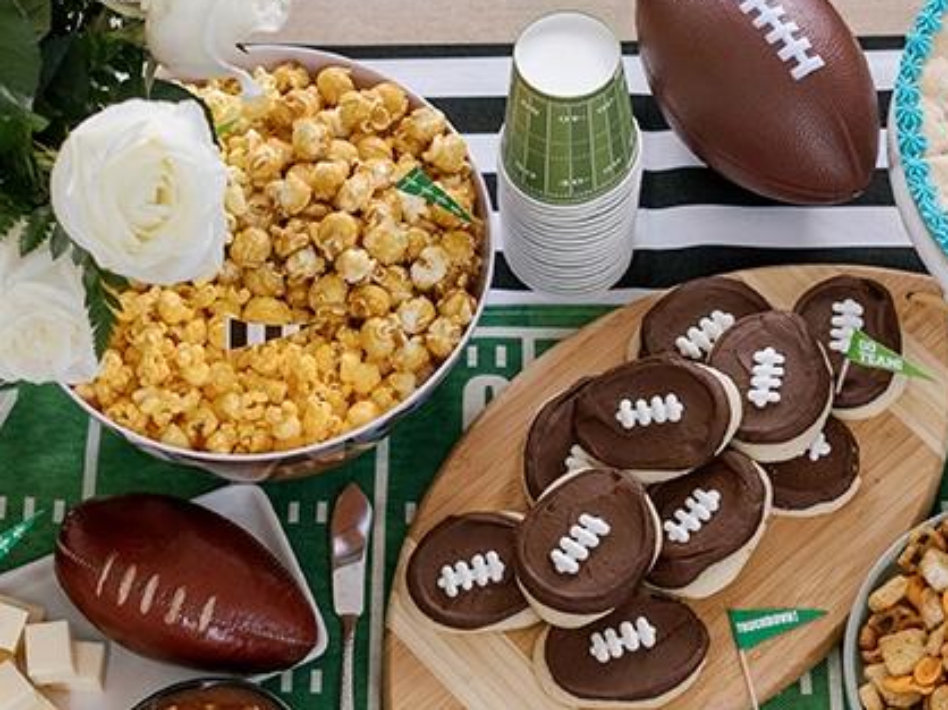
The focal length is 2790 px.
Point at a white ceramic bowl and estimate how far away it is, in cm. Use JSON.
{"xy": [382, 420], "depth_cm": 135.3}
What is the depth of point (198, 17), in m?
1.147
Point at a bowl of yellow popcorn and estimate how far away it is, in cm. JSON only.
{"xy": [307, 277], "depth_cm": 138.4}
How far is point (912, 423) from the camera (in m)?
1.433
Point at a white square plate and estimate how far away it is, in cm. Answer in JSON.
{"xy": [114, 656], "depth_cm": 139.0}
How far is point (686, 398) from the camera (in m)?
1.354
